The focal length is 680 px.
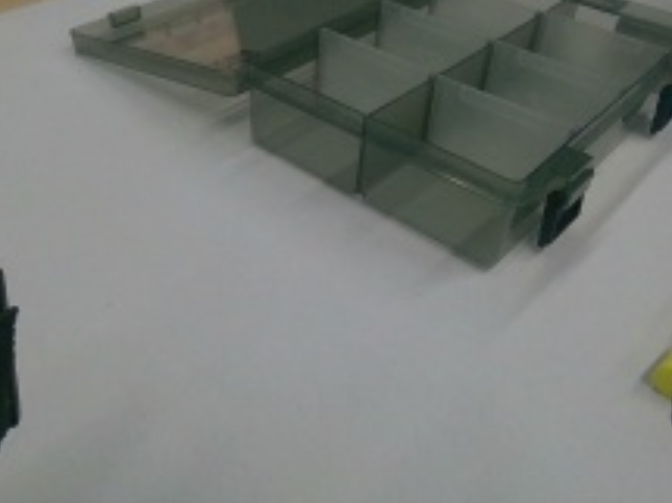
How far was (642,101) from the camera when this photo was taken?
31.8 cm

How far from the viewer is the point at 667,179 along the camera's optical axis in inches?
12.59

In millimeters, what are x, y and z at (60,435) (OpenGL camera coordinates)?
(-83, -56, -199)

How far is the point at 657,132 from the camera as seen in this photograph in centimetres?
35.0

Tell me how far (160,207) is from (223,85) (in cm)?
6.8

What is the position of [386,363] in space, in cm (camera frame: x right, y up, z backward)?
(1.6, -3.8, -22.9)

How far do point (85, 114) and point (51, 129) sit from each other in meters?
0.020

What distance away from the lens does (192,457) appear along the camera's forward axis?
197 millimetres

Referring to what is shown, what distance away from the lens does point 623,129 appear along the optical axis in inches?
13.06

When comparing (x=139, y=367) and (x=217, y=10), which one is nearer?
(x=139, y=367)

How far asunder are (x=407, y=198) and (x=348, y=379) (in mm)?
82

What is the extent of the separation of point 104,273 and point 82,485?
0.086 metres

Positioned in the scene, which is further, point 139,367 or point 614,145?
point 614,145

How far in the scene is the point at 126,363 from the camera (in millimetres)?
220

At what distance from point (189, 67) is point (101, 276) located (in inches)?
4.90

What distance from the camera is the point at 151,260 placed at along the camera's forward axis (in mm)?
255

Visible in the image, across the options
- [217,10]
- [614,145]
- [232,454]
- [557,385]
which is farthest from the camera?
[217,10]

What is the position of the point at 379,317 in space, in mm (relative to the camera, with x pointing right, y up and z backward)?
(15, -23, -243)

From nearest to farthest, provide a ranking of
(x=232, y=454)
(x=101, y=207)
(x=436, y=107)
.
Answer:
(x=232, y=454), (x=101, y=207), (x=436, y=107)

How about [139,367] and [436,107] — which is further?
[436,107]

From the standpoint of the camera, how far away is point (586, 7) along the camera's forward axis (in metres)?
0.376

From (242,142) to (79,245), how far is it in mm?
94

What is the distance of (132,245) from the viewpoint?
0.261 meters
